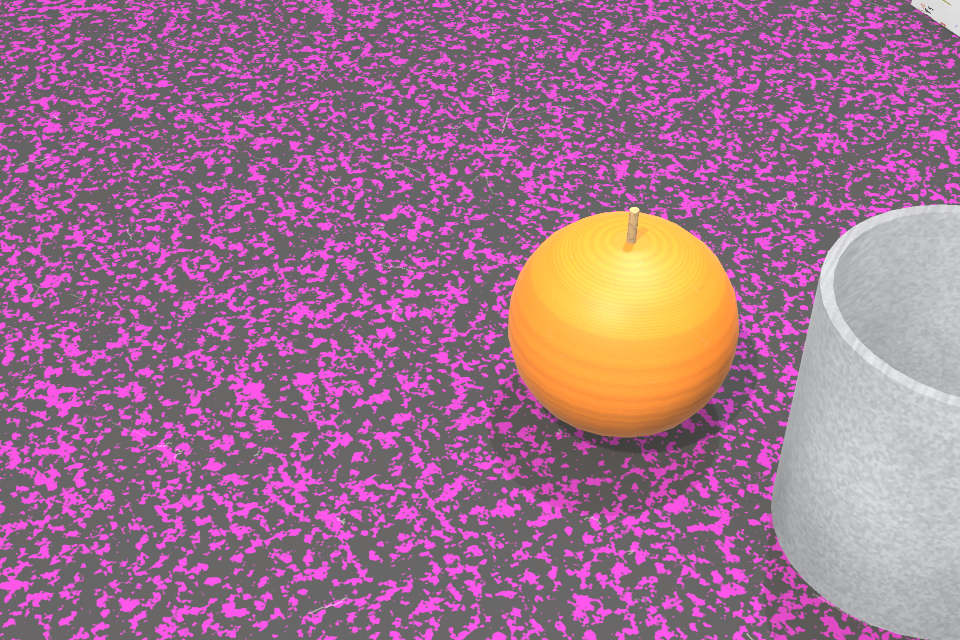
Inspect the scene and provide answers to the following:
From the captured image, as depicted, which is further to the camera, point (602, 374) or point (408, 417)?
point (408, 417)

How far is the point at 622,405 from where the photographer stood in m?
0.371

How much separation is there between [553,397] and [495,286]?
0.259 feet

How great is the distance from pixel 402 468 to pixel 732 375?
0.336 ft

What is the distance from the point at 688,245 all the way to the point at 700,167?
0.128 meters

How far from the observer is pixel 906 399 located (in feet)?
1.012

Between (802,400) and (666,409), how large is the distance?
1.57 inches

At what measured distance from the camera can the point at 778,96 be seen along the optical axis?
535 mm

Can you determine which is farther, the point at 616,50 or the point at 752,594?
the point at 616,50

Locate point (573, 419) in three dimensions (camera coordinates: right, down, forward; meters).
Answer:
(0.025, 0.026, 0.381)

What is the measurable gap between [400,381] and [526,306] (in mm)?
57

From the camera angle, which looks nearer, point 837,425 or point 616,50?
point 837,425

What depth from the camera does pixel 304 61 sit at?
0.549m

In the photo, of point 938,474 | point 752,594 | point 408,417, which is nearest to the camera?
point 938,474

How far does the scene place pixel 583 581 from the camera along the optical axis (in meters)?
0.363

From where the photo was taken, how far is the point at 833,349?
1.062ft

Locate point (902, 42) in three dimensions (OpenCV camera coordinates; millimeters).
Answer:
(166, -109, 566)

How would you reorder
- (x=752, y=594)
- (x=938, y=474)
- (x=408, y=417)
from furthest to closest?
1. (x=408, y=417)
2. (x=752, y=594)
3. (x=938, y=474)

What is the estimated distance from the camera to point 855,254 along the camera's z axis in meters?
0.350

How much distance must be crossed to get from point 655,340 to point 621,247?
2.7 centimetres

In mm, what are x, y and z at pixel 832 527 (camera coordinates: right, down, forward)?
(85, 50, 346)

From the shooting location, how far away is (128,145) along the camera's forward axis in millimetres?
505

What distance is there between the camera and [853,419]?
0.324 meters
